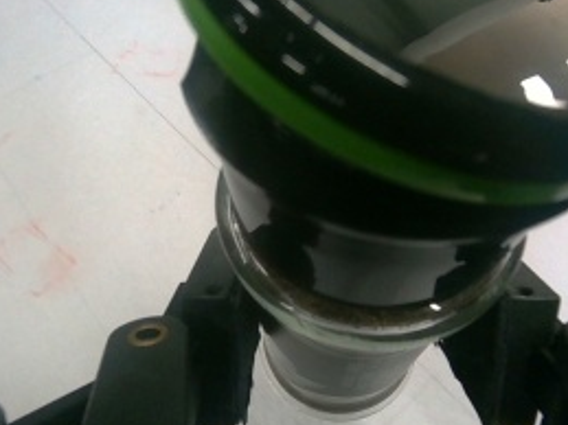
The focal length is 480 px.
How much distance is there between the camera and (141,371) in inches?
2.40

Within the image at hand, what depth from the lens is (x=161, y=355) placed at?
64mm

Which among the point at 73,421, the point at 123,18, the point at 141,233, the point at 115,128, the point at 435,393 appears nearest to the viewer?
the point at 73,421

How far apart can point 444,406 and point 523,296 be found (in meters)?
0.124

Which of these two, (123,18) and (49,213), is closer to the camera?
(49,213)

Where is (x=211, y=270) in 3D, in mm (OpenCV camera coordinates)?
(-13, 10, 85)

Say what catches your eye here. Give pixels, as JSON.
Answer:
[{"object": "wide cap", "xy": [411, 130]}]

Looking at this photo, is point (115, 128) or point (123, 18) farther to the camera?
point (123, 18)

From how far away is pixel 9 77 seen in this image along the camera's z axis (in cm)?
33.1

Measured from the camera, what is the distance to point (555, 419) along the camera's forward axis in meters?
0.066

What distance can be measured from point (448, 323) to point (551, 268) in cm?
16.9

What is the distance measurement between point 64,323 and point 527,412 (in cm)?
20.1

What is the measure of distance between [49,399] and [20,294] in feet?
0.186

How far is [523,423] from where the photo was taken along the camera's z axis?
0.247 ft

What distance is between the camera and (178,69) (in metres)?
0.318

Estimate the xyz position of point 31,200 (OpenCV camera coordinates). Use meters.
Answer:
(-0.137, -0.006, 0.265)

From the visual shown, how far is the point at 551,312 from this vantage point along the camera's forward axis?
7.3cm

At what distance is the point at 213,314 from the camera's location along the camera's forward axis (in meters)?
0.075
